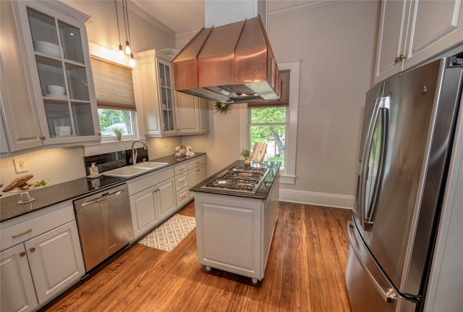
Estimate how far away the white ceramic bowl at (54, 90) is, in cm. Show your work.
Edges: (47, 90), (65, 91)
Real span: about 17.5 cm
Apparent span = sqrt((65 - 47)^2 + (91 - 90)^2) = 18 px
Focal length: about 190 px
Depth = focal length * real span / apparent span = 190 * 17.5 / 18 = 184.7 cm
